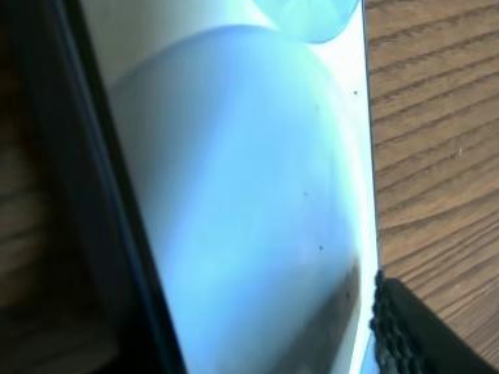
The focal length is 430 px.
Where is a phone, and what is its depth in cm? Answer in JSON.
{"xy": [182, 11], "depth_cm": 6.8}
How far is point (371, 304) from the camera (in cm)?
11.3
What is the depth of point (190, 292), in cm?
7.4
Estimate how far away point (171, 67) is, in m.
0.068
